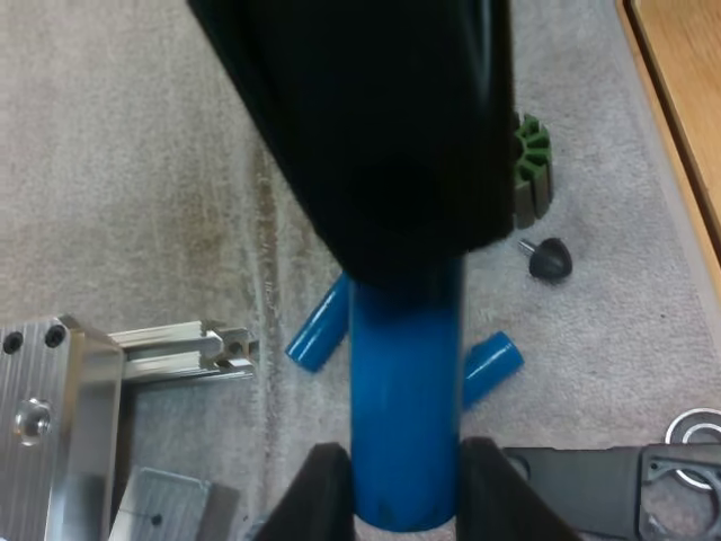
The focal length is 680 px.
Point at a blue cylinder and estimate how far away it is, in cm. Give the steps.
Pixel: (407, 327)
Edges: (352, 396), (460, 396)
Size in pixels = 460 - 352 = 108 px
Real size ~ 1.4 cm
Distance = focal length * real size / size in pixels = 680 * 1.4 / 108 = 8.8 cm
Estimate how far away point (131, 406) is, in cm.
34.8
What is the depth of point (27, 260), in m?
0.40
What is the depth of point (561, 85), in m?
0.35
